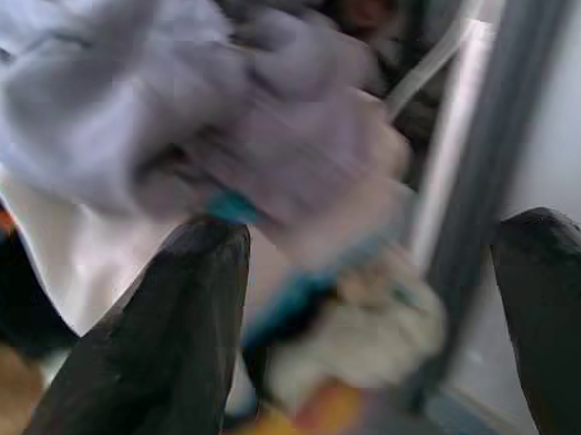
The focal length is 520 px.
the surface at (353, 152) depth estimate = 314 mm
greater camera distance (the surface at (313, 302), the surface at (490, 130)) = the surface at (490, 130)
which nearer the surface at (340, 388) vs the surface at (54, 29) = the surface at (54, 29)
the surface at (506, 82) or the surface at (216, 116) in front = the surface at (216, 116)
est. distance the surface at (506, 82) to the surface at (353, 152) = 546 mm
